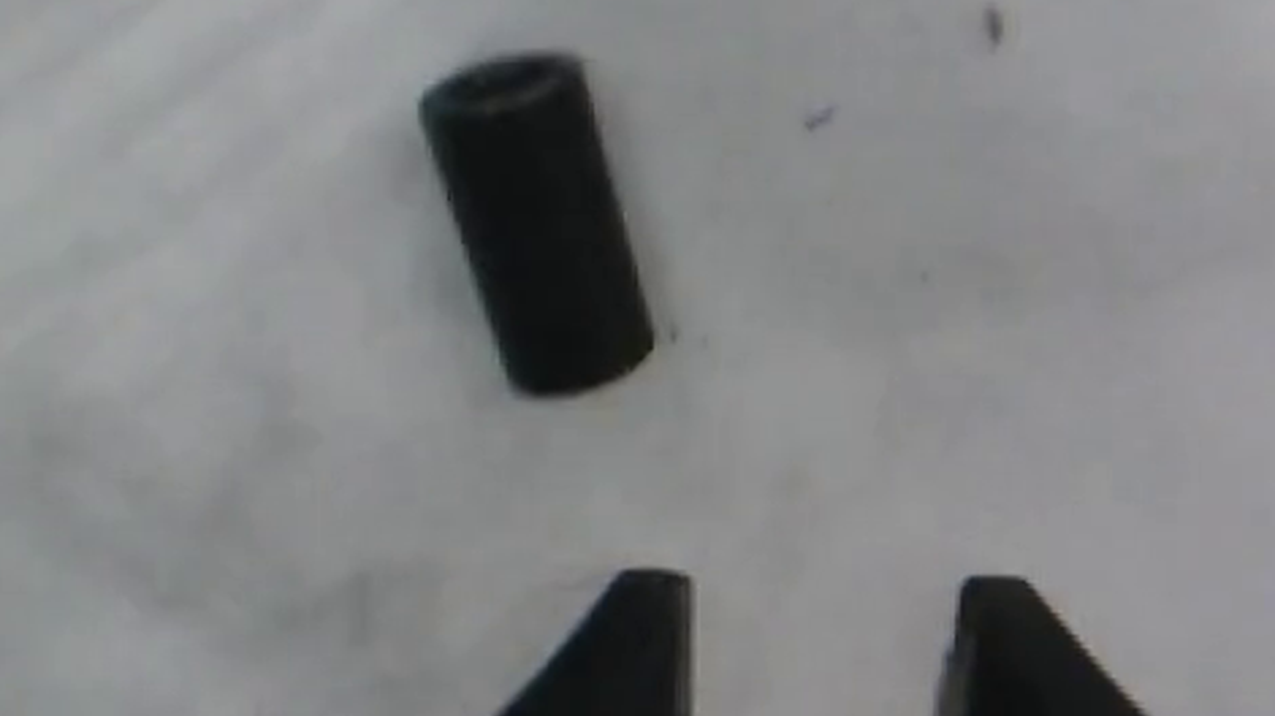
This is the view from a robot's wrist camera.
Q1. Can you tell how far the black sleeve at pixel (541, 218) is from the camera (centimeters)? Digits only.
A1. 14.8

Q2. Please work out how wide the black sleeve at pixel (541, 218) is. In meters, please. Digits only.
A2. 0.018

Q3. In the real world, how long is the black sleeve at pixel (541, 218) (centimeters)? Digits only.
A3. 3.9

